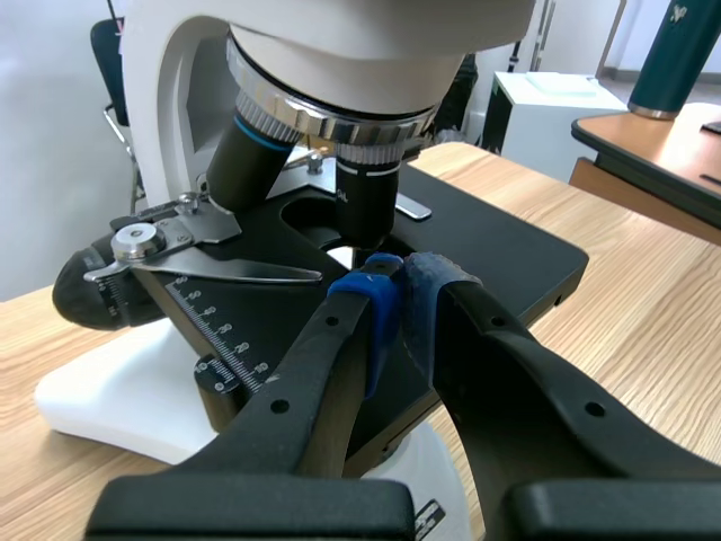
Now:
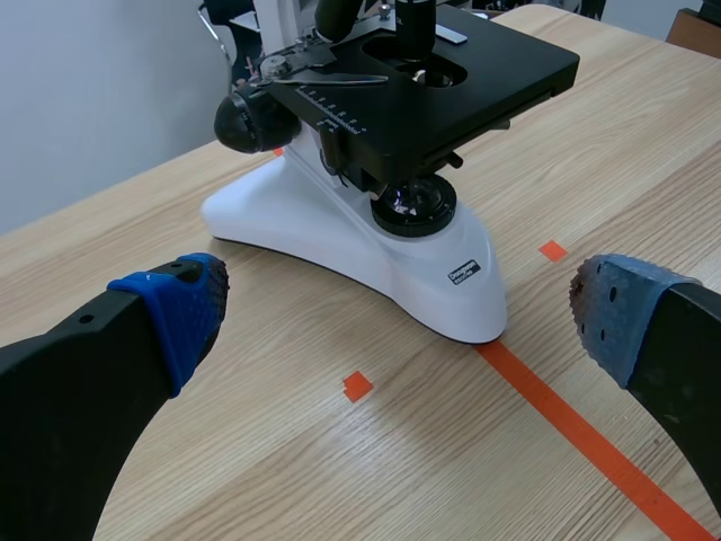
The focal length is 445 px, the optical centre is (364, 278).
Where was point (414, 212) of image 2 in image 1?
hidden
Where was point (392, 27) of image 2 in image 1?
[327, 186]
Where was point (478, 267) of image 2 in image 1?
[441, 512]
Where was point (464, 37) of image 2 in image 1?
[428, 211]
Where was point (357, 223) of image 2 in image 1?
hidden
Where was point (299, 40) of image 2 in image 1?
[186, 197]
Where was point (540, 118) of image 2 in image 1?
hidden
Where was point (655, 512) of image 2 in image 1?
out of view
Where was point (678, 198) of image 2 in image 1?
[641, 370]
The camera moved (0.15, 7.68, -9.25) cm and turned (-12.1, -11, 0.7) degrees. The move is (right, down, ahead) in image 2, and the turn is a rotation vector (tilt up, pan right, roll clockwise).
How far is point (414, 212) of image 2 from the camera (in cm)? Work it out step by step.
In image 1: hidden, so can't triangulate
Depth by eye ≈ 32.1 cm
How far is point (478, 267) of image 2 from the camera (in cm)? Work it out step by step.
In image 1: (441, 512)
Lens distortion: small
Without the rotation = (441, 512) rotated by (12.1, 11, -0.7) degrees = (525, 410)
Parallax in y = 410 - 267 = 143 px
Pixels from centre = 410 - 278 = 132 px
Depth = (focal length · move down - pixels from centre · move ahead) / parallax = (445 · 7.68 - 132 · (-9.25)) / 143 = (3417.6 - (-1221)) / 143 = 4638.6 / 143 = 32.4 cm
